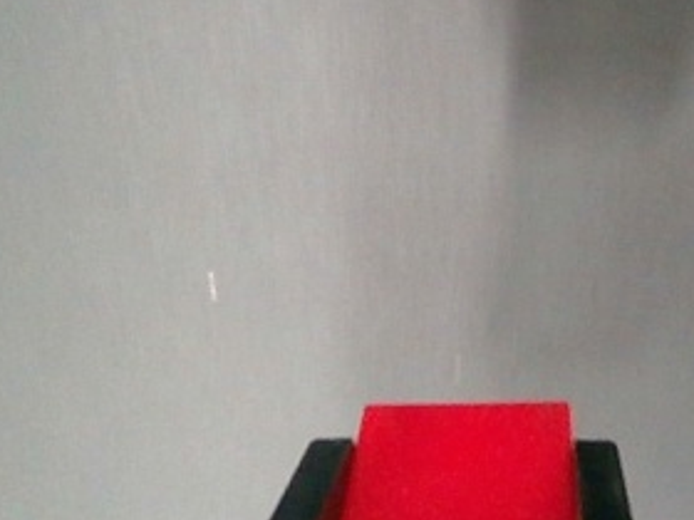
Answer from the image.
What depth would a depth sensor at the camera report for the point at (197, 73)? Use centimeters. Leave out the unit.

21.5

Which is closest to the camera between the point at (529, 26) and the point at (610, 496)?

point at (610, 496)

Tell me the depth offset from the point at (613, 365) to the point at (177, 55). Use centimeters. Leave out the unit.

-3.7

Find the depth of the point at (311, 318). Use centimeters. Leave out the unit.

25.2

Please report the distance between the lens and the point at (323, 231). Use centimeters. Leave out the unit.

23.6

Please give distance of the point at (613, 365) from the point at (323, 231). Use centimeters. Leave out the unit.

8.5

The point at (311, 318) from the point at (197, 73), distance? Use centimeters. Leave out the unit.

7.1

